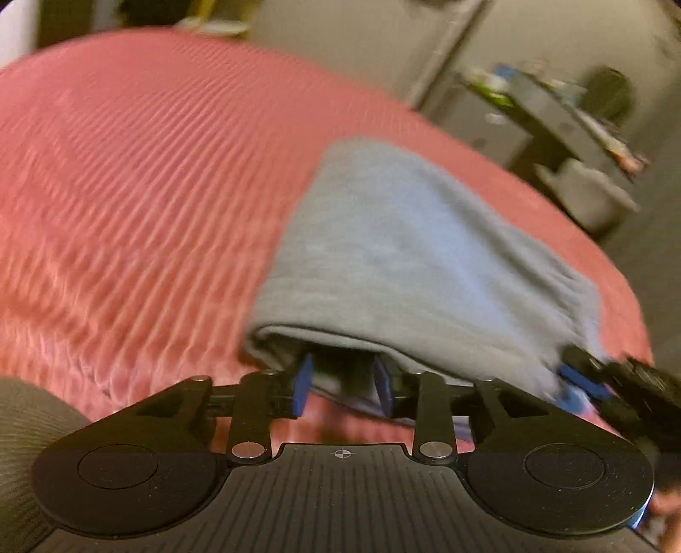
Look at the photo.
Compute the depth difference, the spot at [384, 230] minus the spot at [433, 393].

109 millimetres

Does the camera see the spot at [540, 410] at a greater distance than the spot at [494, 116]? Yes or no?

no

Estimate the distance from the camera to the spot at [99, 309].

159 millimetres

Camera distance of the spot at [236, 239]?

239 millimetres

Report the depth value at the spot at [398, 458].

61 millimetres

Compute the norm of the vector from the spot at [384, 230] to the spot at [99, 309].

192 millimetres

